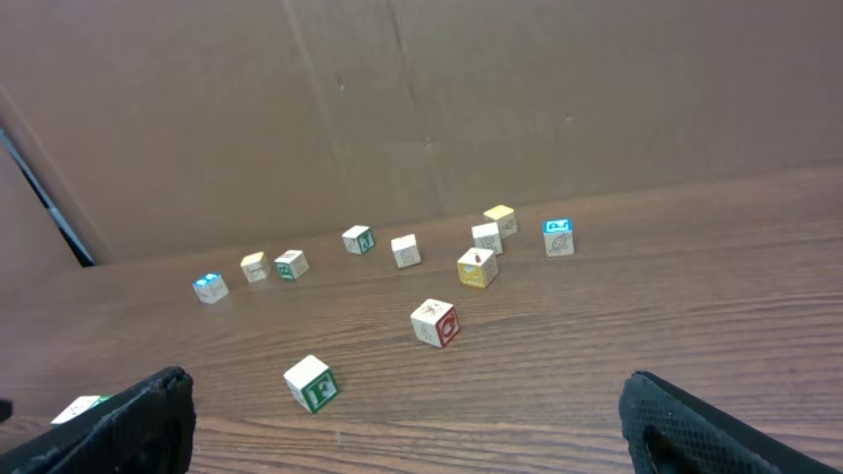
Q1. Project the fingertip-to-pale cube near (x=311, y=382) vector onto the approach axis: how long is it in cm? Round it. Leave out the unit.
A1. 19

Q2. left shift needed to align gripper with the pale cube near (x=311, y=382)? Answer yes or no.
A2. Yes.

